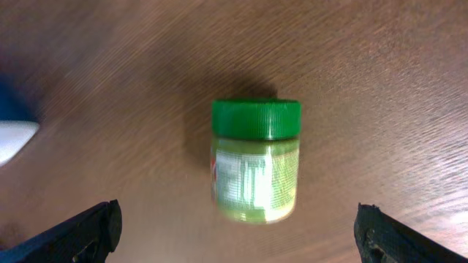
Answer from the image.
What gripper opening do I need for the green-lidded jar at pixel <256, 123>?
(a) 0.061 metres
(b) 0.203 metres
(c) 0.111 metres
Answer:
a
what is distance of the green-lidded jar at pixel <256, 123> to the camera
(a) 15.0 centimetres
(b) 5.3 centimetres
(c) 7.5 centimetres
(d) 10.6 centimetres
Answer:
a
